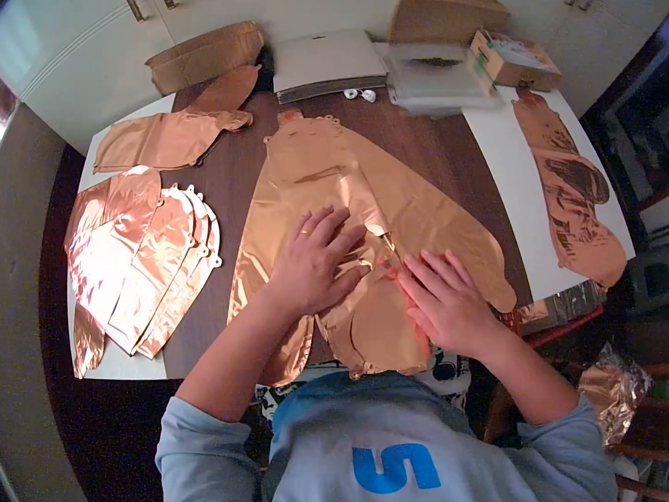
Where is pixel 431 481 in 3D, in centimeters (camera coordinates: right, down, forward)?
(7.9, 20.6, 17.9)

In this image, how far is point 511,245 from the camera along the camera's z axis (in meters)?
0.37

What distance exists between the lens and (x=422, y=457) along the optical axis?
0.691 feet

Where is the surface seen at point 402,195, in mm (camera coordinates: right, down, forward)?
(96, -80, 396)

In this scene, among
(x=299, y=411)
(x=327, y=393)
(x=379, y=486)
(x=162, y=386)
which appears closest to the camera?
(x=379, y=486)

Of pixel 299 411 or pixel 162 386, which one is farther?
pixel 299 411

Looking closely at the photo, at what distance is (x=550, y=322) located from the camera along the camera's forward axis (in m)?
0.63

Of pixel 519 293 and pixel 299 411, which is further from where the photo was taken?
pixel 299 411

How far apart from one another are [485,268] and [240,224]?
14.07 inches

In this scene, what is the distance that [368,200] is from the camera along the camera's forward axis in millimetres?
395

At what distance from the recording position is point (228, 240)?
1.289 feet

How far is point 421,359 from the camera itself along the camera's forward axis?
12.79 inches

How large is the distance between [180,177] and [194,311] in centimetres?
22.7

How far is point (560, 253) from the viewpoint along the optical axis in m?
0.36

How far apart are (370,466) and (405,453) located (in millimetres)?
38

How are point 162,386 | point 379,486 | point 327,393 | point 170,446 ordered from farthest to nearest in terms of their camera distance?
point 327,393 → point 162,386 → point 170,446 → point 379,486

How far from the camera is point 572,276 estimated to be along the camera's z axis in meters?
0.36

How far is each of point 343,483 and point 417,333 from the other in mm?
206

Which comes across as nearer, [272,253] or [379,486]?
[379,486]

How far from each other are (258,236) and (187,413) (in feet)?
0.82

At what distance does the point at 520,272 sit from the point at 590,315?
55.8 centimetres

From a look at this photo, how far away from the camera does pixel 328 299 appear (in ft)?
1.11

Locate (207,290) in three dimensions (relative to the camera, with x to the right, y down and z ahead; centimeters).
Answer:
(-18.1, 5.5, 37.6)
